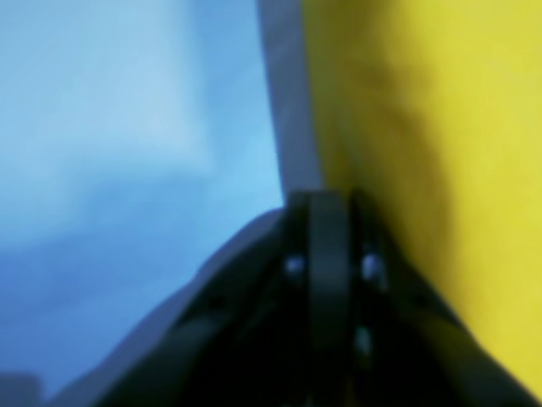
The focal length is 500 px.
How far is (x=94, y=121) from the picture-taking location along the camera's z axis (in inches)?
4.66

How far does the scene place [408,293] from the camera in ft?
0.279

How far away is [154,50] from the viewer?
12.3 cm

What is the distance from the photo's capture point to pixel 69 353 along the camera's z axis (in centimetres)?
10.9

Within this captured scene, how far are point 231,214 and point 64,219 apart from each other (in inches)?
1.40

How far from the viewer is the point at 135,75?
0.399 ft

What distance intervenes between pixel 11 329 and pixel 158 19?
0.249 feet

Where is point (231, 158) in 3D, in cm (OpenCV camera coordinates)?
(-0.9, -1.0, 12.2)

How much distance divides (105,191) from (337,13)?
0.229ft

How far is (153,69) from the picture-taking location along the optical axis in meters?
0.123

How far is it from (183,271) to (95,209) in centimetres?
2.3

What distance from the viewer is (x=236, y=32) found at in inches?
5.01

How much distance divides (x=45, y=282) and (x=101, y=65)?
49 mm

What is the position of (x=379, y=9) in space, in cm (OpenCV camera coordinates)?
(2.7, -4.7, 12.6)

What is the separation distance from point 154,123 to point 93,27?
0.082 ft

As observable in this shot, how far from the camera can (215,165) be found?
12.1 cm

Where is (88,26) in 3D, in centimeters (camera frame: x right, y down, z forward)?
(-4.0, -3.9, 12.2)

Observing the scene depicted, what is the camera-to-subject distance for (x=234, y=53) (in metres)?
0.126
